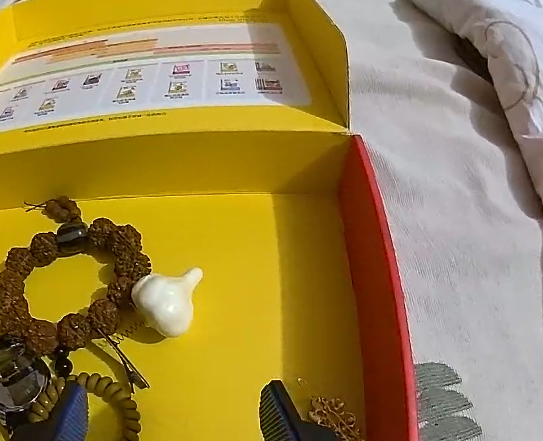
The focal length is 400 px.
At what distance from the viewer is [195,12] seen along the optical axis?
0.40m

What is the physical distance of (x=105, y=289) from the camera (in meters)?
0.21

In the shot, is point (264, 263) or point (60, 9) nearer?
point (264, 263)

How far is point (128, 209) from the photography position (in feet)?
0.83

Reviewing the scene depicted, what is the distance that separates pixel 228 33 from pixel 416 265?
257 mm

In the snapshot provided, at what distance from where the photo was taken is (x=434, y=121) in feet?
1.07

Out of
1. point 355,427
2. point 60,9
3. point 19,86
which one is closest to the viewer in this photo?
point 355,427

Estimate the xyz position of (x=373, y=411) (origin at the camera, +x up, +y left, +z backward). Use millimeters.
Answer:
(-88, -53, -174)

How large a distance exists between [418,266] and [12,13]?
19.19 inches

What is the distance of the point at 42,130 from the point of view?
0.753ft

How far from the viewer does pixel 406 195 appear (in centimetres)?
27.6

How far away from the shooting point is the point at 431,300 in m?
0.23

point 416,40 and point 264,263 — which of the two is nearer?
point 264,263

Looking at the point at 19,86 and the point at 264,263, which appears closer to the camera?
the point at 264,263

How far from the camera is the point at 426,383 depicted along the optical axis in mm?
198

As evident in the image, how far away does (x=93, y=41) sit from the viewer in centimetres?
34.7

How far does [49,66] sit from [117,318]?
10.13 inches

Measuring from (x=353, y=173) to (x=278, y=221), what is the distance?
56 mm

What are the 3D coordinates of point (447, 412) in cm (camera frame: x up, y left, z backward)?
(-9.7, -10.4, -18.9)

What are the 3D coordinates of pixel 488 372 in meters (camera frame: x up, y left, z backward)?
(-0.082, -0.139, -0.208)

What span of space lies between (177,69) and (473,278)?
0.836 ft

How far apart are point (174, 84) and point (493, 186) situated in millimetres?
255

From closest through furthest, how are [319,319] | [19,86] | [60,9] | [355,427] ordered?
[355,427] → [319,319] → [19,86] → [60,9]
